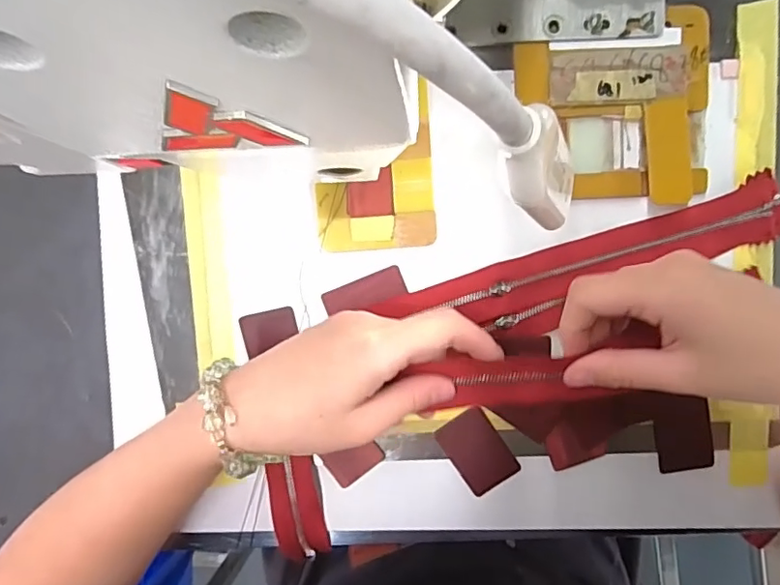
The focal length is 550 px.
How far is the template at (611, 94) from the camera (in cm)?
32.2
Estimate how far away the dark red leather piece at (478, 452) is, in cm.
34.9
